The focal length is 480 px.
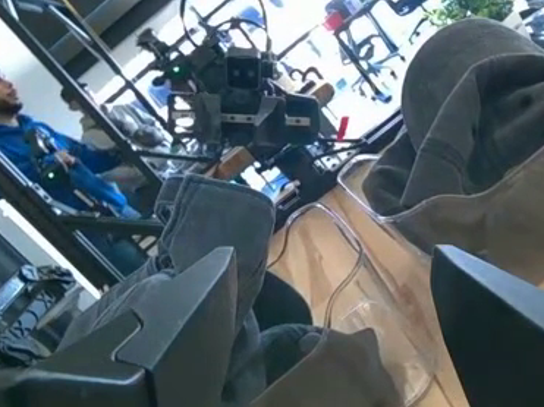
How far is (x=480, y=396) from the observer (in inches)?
3.31

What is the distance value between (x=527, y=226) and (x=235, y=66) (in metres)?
0.409

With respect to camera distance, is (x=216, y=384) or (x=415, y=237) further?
(x=415, y=237)

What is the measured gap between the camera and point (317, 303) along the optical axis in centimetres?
50.3

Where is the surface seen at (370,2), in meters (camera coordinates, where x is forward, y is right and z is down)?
(3.945, 0.833, -1.703)

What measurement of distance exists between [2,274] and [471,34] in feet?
11.180

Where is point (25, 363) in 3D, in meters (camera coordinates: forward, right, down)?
(0.713, -0.356, 0.233)

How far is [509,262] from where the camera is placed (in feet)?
1.038

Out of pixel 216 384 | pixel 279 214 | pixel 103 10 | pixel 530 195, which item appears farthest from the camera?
pixel 103 10

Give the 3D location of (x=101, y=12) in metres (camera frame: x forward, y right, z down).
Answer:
(4.045, -1.422, -1.610)

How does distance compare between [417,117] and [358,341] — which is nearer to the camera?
[358,341]

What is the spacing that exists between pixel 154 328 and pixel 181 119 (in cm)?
54.9

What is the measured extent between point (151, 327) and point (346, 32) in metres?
4.230

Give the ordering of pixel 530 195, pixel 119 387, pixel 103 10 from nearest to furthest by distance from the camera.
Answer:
pixel 119 387 → pixel 530 195 → pixel 103 10

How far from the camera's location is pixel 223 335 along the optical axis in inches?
3.57

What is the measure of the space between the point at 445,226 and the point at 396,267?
0.587ft

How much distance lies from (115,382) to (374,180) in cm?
37.4

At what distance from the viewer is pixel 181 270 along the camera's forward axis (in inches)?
9.11

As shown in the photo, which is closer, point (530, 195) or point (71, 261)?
point (530, 195)

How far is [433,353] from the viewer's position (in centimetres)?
33.6

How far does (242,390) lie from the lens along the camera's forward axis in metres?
0.278

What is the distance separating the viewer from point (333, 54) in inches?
159.18

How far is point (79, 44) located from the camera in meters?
3.446
